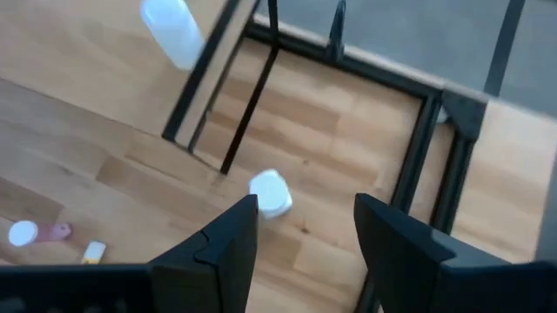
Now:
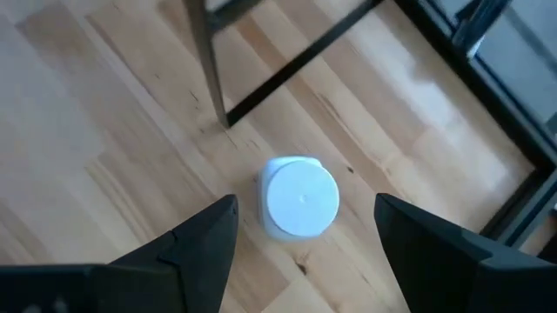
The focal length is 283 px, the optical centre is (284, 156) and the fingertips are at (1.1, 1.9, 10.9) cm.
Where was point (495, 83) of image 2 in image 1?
[366, 66]
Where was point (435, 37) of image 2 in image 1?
[318, 59]
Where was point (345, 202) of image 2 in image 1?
[309, 182]
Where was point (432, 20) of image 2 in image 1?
[310, 52]
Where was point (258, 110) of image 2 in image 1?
[237, 157]
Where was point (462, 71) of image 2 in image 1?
[344, 68]
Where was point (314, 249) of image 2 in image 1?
[305, 216]
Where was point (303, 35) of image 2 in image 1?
[242, 101]
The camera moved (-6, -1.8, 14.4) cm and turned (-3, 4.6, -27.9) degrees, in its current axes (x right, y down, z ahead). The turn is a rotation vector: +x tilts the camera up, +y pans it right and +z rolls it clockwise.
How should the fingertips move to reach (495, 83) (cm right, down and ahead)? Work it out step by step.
In image 1: (366, 66)
Lens distortion: small
Corrected for the turn = (366, 66) rotated by (3, -4.6, 27.9) degrees = (379, 96)
Parallax in x = 379 − 495 = -116 px
Pixels from centre = 379 − 284 = 95 px
Depth = (focal length × move right − pixels from centre × move ahead) / parallax = (283 × (-6) − 95 × 14.4) / (-116) = (-1698 − 1368) / (-116) = -3066 / (-116) = 26.4 cm
Right of the camera ≈ 20.0 cm
Down from the camera ≈ -7.0 cm
Offset = (right, down, depth) − fingertips = (20.0, -7.0, 26.4) − (1.1, 1.9, 10.9) = (18.9, -8.9, 15.5) cm
Between the fingers? no
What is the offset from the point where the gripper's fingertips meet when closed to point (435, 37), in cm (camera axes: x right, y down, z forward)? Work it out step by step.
In image 1: (318, 59)
Lens distortion: small
Corrected for the turn = (318, 59) rotated by (3, -4.6, 27.9) degrees = (341, 66)
Parallax in x = 341 − 435 = -94 px
Pixels from centre = 341 − 284 = 57 px
Depth = (focal length × move right − pixels from centre × move ahead) / parallax = (283 × (-6) − 57 × 14.4) / (-94) = (-1698 − 820.8) / (-94) = -2518.8 / (-94) = 26.8 cm
Right of the camera ≈ 14.5 cm
Down from the camera ≈ -11.4 cm
Offset = (right, down, depth) − fingertips = (14.5, -11.4, 26.8) − (1.1, 1.9, 10.9) = (13.4, -13.3, 15.9) cm
Between the fingers? no
